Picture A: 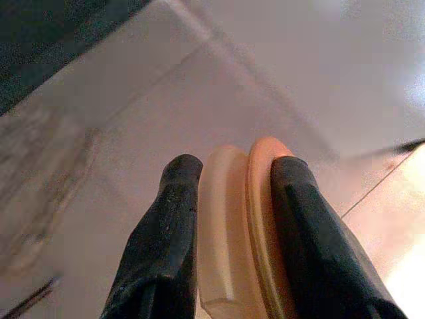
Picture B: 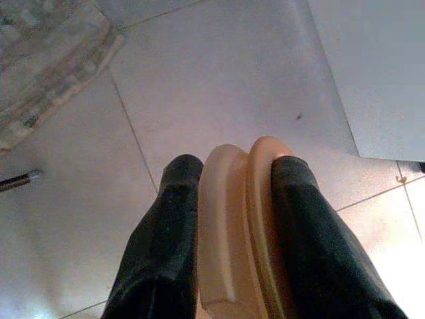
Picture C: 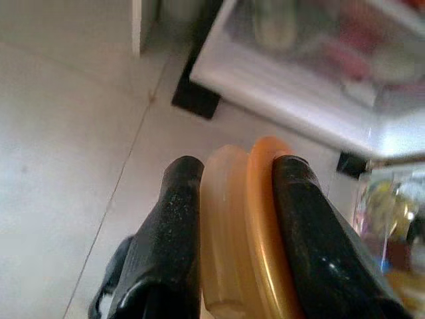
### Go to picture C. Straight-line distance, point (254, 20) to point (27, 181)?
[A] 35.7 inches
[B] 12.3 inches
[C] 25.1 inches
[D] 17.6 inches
C

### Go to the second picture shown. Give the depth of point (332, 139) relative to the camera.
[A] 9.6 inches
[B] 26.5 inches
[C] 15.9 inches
B

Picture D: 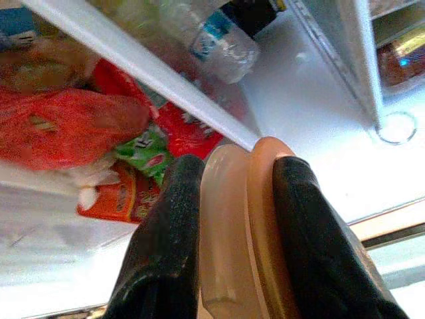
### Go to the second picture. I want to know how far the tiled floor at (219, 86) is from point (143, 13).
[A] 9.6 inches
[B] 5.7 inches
A

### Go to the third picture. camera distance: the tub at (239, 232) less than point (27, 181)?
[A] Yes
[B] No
A

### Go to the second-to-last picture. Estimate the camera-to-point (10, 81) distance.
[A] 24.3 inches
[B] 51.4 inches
A

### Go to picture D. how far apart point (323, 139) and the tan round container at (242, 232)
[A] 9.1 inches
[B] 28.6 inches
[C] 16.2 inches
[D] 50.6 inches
C

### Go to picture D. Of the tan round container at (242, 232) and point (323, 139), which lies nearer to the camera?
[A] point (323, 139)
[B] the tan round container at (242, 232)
B

